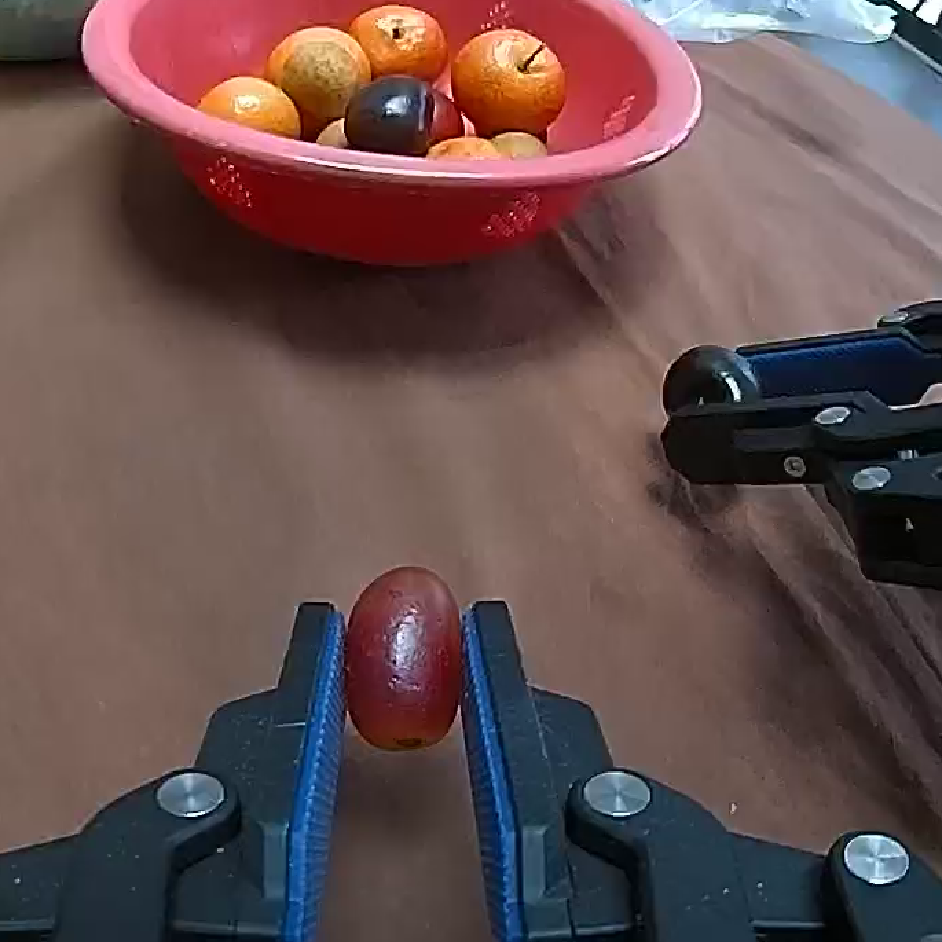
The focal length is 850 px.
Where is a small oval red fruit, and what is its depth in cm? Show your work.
Pixel: (407, 636)
Opposite edges: (402, 568), (402, 750)
Span in pixels = 750 - 568 = 182 px
True span ≈ 2.7 cm
Depth = focal length * true span / span in pixels = 850 * 2.7 / 182 = 12.6 cm
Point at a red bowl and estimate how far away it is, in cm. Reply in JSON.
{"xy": [193, 21], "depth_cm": 27.6}
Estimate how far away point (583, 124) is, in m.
0.29
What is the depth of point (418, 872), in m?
0.14
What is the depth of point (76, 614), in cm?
16.7
